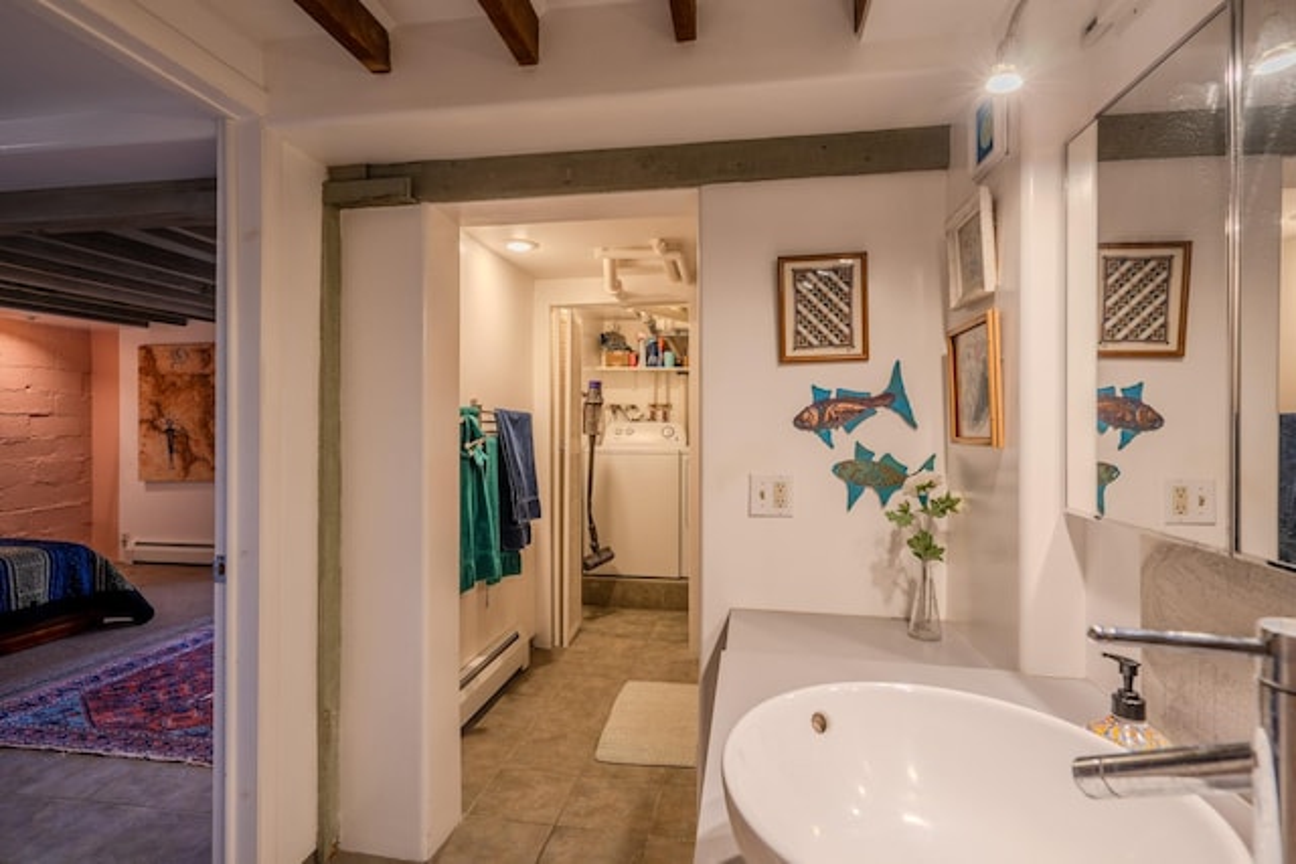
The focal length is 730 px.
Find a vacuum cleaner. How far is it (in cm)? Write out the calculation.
Position in the image: (592, 434)
Edges: (592, 381), (594, 569)
Span in the image = sqrt((594 - 592)**2 + (569 - 381)**2) = 188 px
True span ~ 119.4 cm
Distance = focal length * true span / span in the image = 730 * 119.4 / 188 = 463.6 cm
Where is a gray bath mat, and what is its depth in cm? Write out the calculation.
Position in the image: (651, 725)
Edges: (596, 751), (695, 707)
Span in the image = sqrt((695 - 596)**2 + (751 - 707)**2) = 108 px
True span ~ 44.0 cm
Distance = focal length * true span / span in the image = 730 * 44.0 / 108 = 297.4 cm
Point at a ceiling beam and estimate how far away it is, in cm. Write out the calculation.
Position in the image: (665, 162)
Edges: (325, 187), (944, 150)
Span in the image = sqrt((944 - 325)**2 + (187 - 150)**2) = 620 px
True span ~ 174.1 cm
Distance = focal length * true span / span in the image = 730 * 174.1 / 620 = 205.0 cm
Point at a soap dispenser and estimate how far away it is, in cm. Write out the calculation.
Position in the image: (1128, 713)
Edges: (1116, 654), (1135, 749)
Span in the image = sqrt((1135 - 1116)**2 + (749 - 654)**2) = 97 px
True span ~ 16.0 cm
Distance = focal length * true span / span in the image = 730 * 16.0 / 97 = 120.4 cm
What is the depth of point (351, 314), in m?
2.210
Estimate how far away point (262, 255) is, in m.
1.954
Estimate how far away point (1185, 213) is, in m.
1.287
